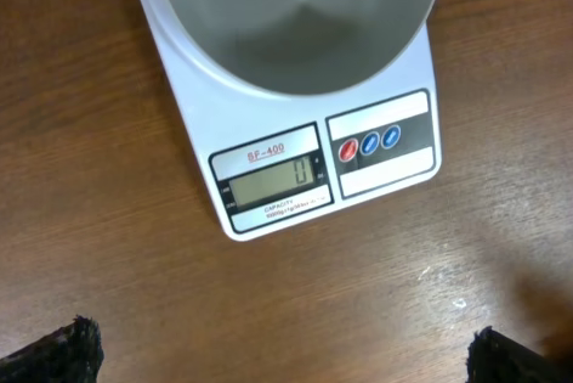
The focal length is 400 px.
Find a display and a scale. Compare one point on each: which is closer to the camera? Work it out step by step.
Display: pixel (276, 182), depth ≈ 24.6 cm
Scale: pixel (194, 123), depth ≈ 22.4 cm
Comparison: 22.4 < 24.6
Closer: scale
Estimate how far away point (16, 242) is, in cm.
24.6
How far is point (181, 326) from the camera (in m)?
0.282
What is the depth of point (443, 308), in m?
0.319
